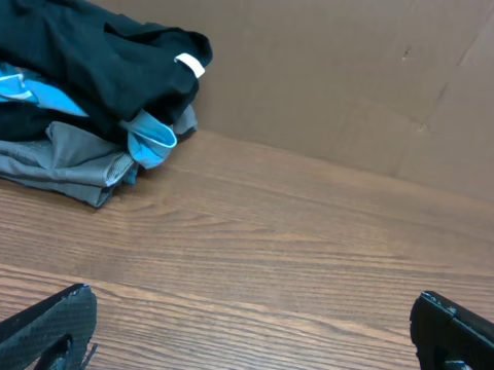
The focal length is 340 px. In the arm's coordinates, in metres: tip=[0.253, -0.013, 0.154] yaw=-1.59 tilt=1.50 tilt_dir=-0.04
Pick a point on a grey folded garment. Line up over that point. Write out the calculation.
Grey folded garment: at (40, 154)
Where the gripper would land: below the image
Offset right in the image: about -0.189 m
Offset up in the image: about 0.236 m
Image right, in the arm's axes = (cos(yaw), sin(yaw)) = (cos(-1.59), sin(-1.59)) = (-0.019, -1.000)
Image up, in the arm's axes = (-sin(yaw), cos(yaw)) = (1.000, -0.019)
Move = offset right * image right + offset up * image up = -0.189 * (-0.019, -1.000) + 0.236 * (1.000, -0.019) = (0.240, 0.185) m
Goal = tip + move = (0.253, -0.013) + (0.240, 0.185) = (0.493, 0.172) m
Distance to move = sqrt(0.240^2 + 0.185^2) = 0.303 m
Lined up already (within 0.02 m)? 0.303 >= 0.02, so no
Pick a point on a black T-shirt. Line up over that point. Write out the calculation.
Black T-shirt: at (81, 46)
Where the gripper would land: below the image
Offset right in the image: about -0.164 m
Offset up in the image: about 0.263 m
Image right, in the arm's axes = (cos(yaw), sin(yaw)) = (cos(-1.59), sin(-1.59)) = (-0.019, -1.000)
Image up, in the arm's axes = (-sin(yaw), cos(yaw)) = (1.000, -0.019)
Move = offset right * image right + offset up * image up = -0.164 * (-0.019, -1.000) + 0.263 * (1.000, -0.019) = (0.266, 0.159) m
Goal = tip + move = (0.253, -0.013) + (0.266, 0.159) = (0.519, 0.146) m
Distance to move = sqrt(0.266^2 + 0.159^2) = 0.310 m
Lined up already (within 0.02 m)? 0.310 >= 0.02, so no
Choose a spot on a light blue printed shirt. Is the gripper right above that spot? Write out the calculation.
Light blue printed shirt: at (147, 139)
Where the gripper would land: below the image
Offset right in the image: about -0.093 m
Offset up in the image: about 0.264 m
Image right, in the arm's axes = (cos(yaw), sin(yaw)) = (cos(-1.59), sin(-1.59)) = (-0.019, -1.000)
Image up, in the arm's axes = (-sin(yaw), cos(yaw)) = (1.000, -0.019)
Move = offset right * image right + offset up * image up = -0.093 * (-0.019, -1.000) + 0.264 * (1.000, -0.019) = (0.266, 0.088) m
Goal = tip + move = (0.253, -0.013) + (0.266, 0.088) = (0.519, 0.075) m
Distance to move = sqrt(0.266^2 + 0.088^2) = 0.280 m
Lined up (within 0.02 m)? 0.280 >= 0.02, so no
